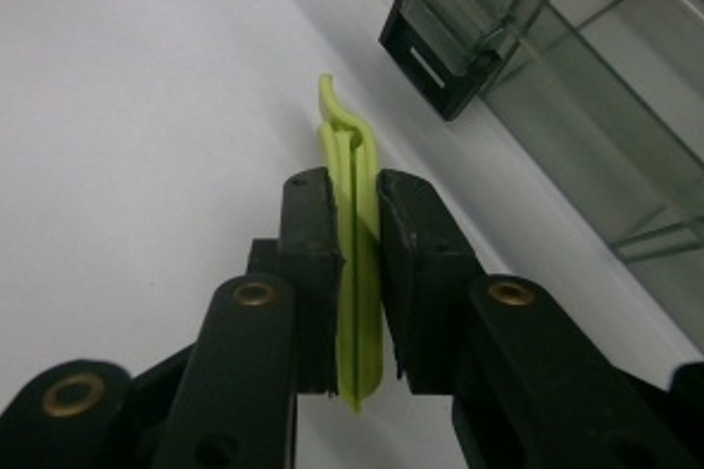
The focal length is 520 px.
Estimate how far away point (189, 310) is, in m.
0.116
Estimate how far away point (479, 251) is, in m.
0.117
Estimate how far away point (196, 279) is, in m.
0.118
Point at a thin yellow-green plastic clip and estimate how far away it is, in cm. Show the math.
Location: (343, 132)
Endpoints: (345, 111), (367, 396)
Span in the image = sqrt((367 - 345)**2 + (396 - 111)**2) = 286 px
Real span ~ 4.9 cm
Depth = focal length * real span / span in the image = 520 * 4.9 / 286 = 8.9 cm
